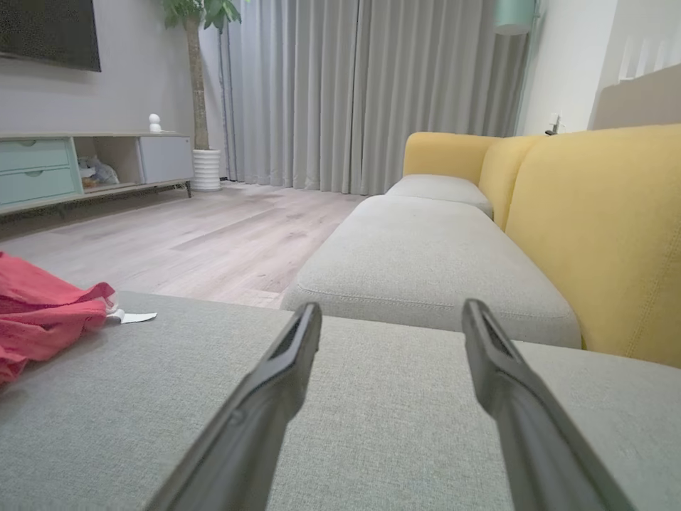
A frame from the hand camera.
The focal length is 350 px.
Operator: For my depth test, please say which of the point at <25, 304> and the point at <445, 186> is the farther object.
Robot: The point at <445, 186>
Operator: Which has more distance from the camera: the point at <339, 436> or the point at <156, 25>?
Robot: The point at <156, 25>
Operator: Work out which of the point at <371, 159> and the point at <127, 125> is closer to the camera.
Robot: The point at <127, 125>
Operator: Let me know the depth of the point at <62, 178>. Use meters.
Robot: 2.09 m
